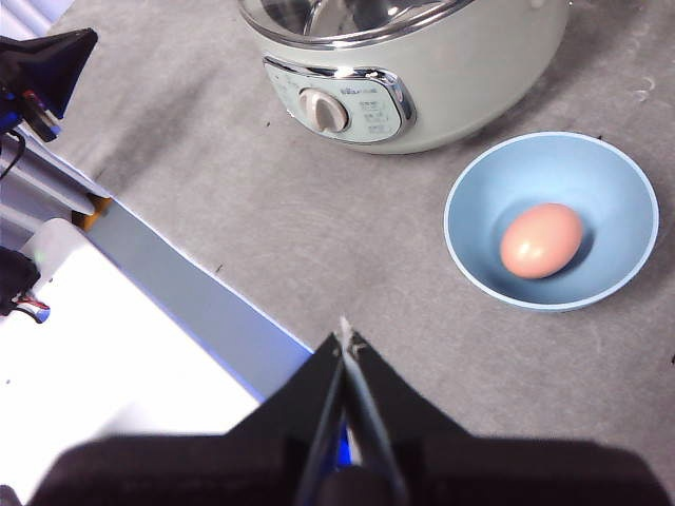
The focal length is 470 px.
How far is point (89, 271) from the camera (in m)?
0.498
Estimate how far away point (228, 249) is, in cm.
43.8
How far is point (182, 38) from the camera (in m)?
0.595
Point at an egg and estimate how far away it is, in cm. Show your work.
Position in the image: (540, 240)
Edges: (541, 203), (541, 277)
Span in pixels = 277 - 203 = 74 px
Real span ≈ 4.9 cm
Depth = focal length · real span / span in pixels = 470 · 4.9 / 74 = 31.1 cm
